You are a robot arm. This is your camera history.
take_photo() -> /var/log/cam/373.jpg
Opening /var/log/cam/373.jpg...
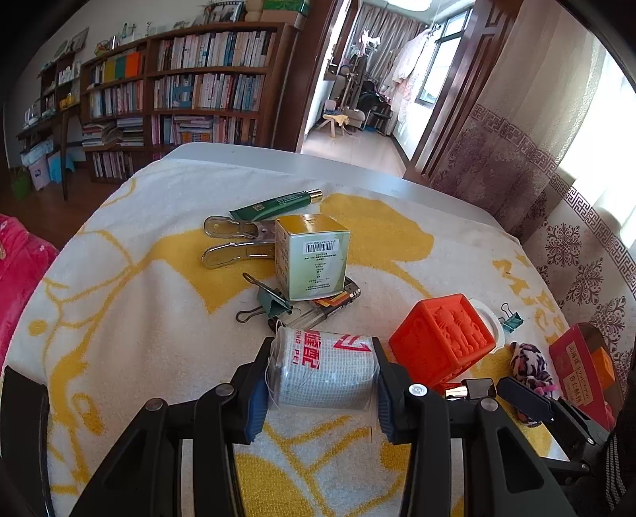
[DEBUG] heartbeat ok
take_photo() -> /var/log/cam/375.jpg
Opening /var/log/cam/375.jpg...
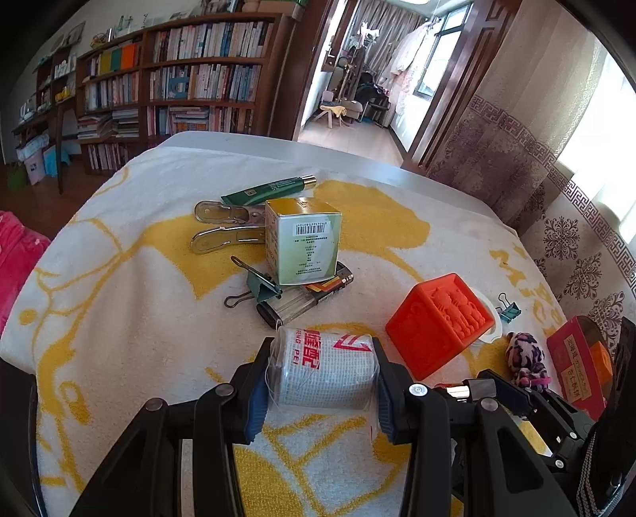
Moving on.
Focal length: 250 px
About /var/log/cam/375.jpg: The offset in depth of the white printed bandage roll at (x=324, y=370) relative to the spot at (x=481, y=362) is -9.6 centimeters.
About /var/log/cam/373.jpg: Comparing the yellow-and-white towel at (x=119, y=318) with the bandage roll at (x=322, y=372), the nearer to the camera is the bandage roll.
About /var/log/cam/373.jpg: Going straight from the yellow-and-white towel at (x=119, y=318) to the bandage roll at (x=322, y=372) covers 16.0 centimeters.
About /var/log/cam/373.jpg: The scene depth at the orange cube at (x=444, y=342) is 13.6 centimeters.
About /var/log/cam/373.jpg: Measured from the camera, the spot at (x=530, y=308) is 27.8 centimeters away.
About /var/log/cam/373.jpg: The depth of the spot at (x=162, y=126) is 103.6 centimeters.
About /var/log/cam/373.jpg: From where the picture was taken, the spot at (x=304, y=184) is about 34.1 centimeters away.
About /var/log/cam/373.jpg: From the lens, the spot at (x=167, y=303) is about 15.7 centimeters away.
